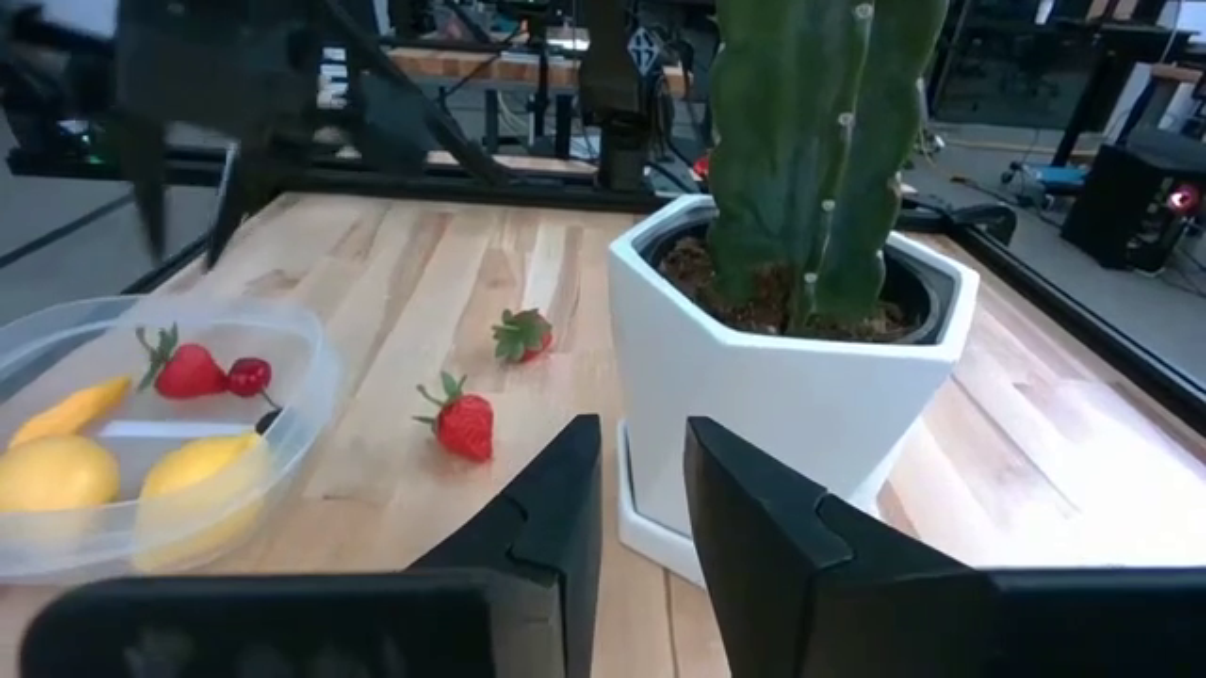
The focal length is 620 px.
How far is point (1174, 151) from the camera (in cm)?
278.9
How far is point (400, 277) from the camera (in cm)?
50.1
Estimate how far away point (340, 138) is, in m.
0.267
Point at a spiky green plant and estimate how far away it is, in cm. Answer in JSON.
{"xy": [822, 59], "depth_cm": 18.5}
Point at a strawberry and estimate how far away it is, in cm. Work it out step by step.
Location: (462, 424)
Edge pixels: (438, 438), (479, 397)
Size in pixels = √((479 − 438)² + (438 − 397)²) = 58 px
Physical size ≈ 3.0 cm
Depth = focal length × physical size ÷ size in pixels = 620 × 3.0 ÷ 58 = 32.1 cm
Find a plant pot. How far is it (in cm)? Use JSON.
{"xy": [818, 398], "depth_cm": 19.9}
